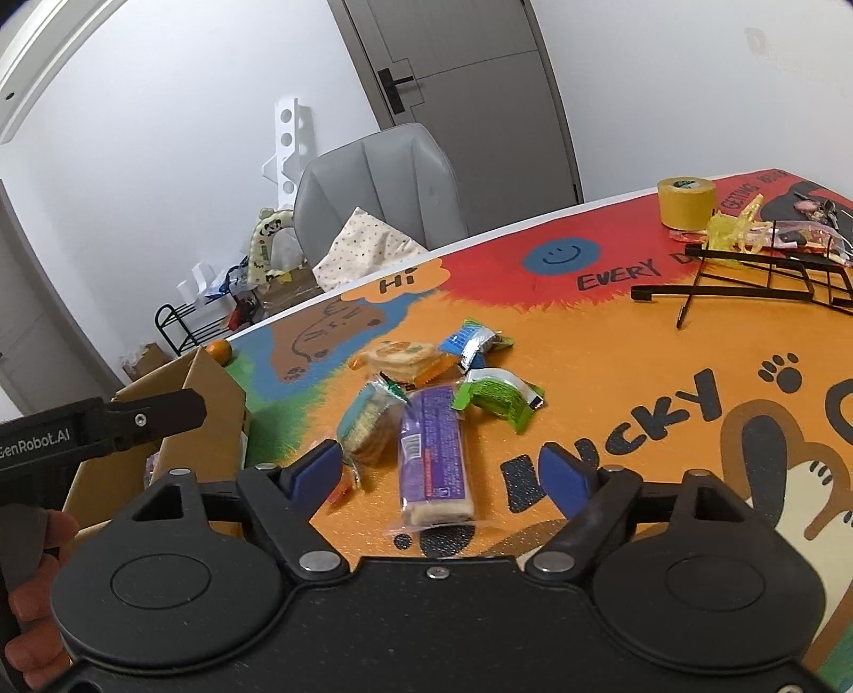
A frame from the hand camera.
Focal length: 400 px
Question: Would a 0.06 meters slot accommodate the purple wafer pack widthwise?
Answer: yes

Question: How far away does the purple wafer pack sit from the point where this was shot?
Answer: 0.254 meters

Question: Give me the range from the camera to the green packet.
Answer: 0.276 meters

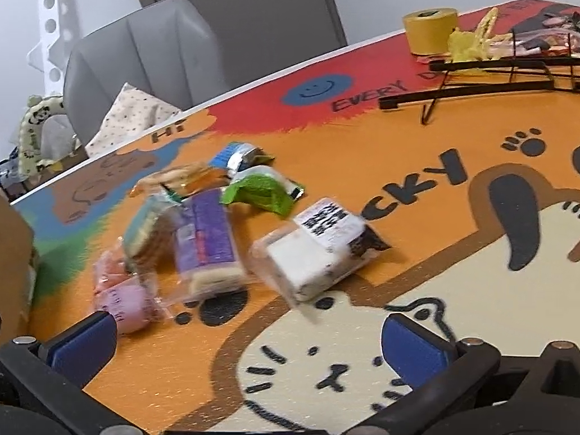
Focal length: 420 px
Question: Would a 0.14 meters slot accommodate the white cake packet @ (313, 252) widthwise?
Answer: yes

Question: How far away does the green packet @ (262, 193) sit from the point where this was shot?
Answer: 0.334 meters

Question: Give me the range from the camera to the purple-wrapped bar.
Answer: 0.296 meters

